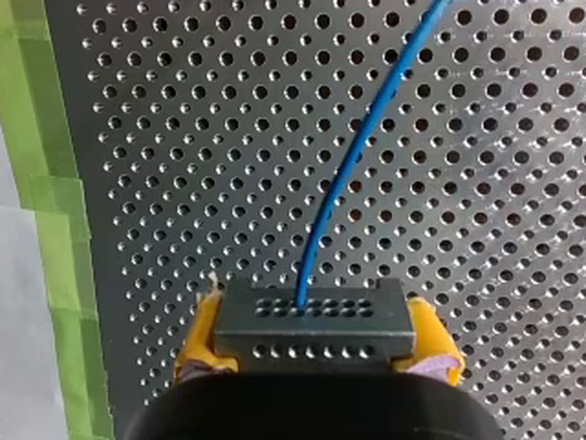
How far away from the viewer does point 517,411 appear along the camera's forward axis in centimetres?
40.0

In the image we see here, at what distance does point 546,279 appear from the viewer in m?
0.36

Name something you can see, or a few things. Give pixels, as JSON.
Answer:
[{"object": "dark multi-hole connector", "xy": [315, 318]}, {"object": "blue cable", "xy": [347, 165]}]

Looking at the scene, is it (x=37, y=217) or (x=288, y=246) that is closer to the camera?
(x=288, y=246)

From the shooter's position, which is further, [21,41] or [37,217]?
[37,217]

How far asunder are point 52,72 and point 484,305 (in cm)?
32.7

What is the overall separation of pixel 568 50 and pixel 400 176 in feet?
0.39

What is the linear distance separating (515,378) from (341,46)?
260mm

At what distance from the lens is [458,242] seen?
0.36 m

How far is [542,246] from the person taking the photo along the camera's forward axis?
1.171ft

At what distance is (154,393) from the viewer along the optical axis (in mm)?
455

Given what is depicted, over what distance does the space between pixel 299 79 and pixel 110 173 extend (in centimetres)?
14.8

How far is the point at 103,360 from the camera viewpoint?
450 millimetres

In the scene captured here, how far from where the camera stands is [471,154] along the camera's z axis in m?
0.34

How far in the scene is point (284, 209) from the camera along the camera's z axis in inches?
14.74

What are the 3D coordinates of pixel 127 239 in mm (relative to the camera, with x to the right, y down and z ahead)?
(-120, 14, 404)

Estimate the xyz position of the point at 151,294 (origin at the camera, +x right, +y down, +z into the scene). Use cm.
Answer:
(-10.7, 5.6, 41.9)

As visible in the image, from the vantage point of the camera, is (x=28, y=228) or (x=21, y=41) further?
(x=28, y=228)
